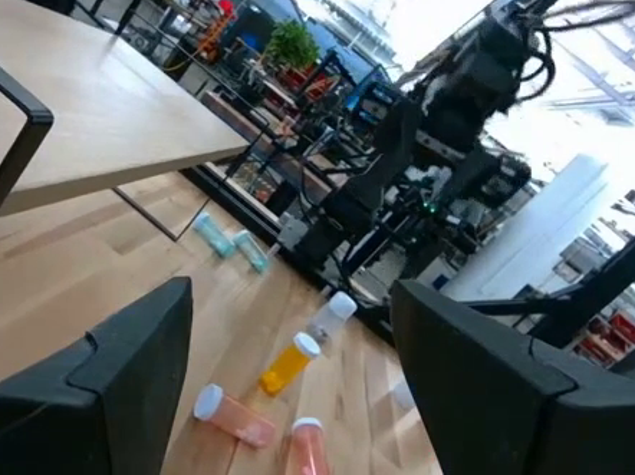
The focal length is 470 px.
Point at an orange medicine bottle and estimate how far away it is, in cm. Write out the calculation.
Pixel: (302, 352)
Endpoints: (263, 389), (313, 339)
Size in the image = √((313 - 263)² + (389 - 339)²) = 71 px
Real size ≈ 6.7 cm
Depth = focal length · real size / size in the image = 470 · 6.7 / 71 = 44.4 cm
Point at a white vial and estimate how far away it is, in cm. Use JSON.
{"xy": [336, 310], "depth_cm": 59.2}
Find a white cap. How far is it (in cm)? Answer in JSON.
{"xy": [213, 393], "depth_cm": 34.3}
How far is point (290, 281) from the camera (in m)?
0.699
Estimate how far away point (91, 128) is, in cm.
23.9
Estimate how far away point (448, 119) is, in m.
0.491
